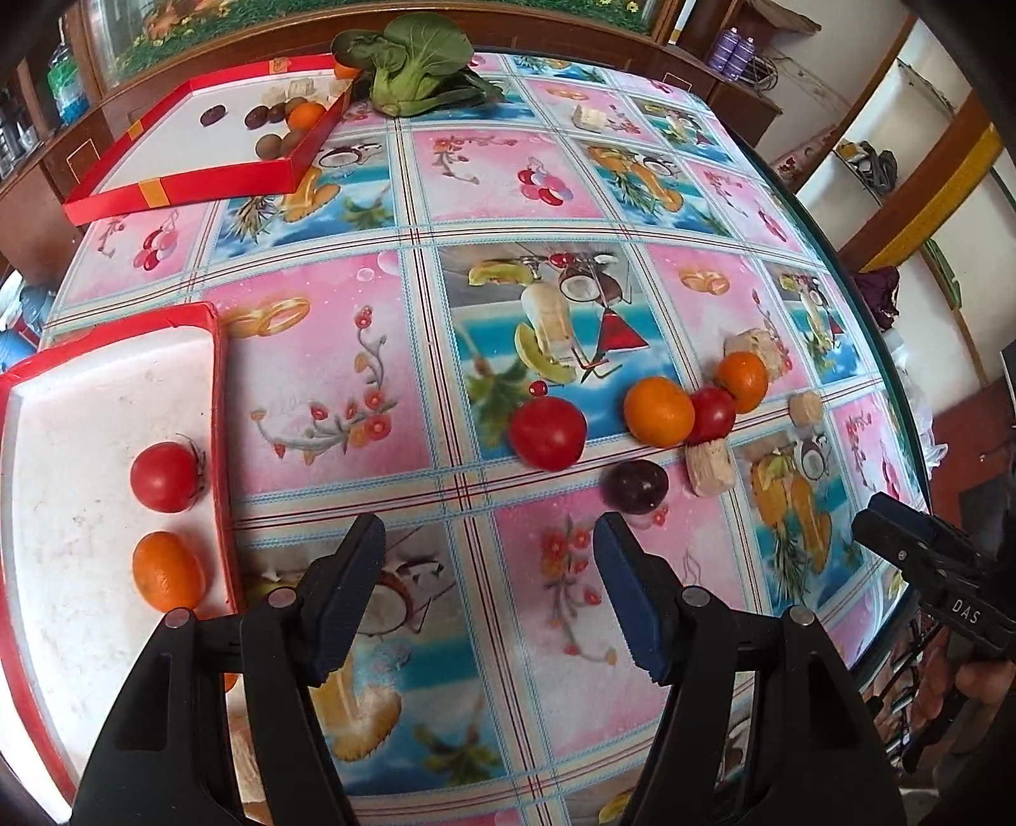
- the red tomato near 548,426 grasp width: 3 cm
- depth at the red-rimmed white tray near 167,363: 16 cm
